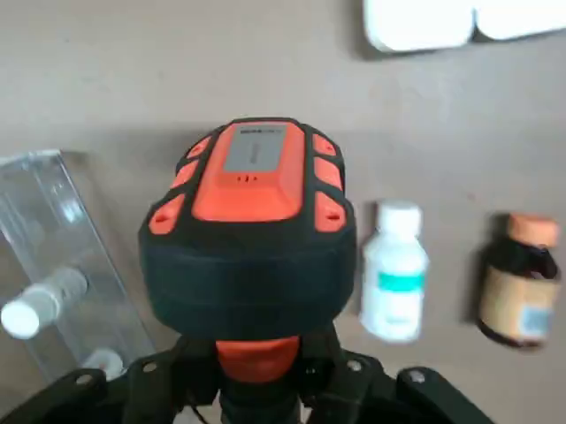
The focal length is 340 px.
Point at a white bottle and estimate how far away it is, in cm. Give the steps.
Position in the image: (395, 273)
Opposite edges: (385, 341), (401, 206)
Size in pixels = sqrt((401 - 385)^2 + (341 - 206)^2) = 136 px
Real size ≈ 10.2 cm
Distance from the camera = focal length * real size / size in pixels = 340 * 10.2 / 136 = 25.5 cm
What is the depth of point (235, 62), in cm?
24.0
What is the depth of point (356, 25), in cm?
23.1
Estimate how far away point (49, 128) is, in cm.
25.5
